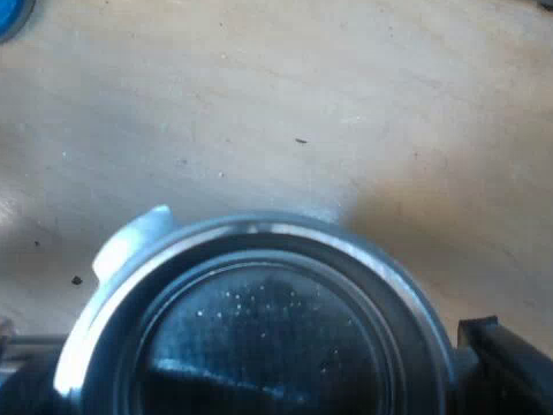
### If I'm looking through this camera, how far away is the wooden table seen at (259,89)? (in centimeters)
26.5 cm

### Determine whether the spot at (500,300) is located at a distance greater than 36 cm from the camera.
no

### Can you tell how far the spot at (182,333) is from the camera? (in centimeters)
11.5 cm

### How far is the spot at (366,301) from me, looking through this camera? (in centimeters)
11.4 cm

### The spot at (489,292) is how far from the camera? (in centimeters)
24.7 cm

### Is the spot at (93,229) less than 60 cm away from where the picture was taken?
yes

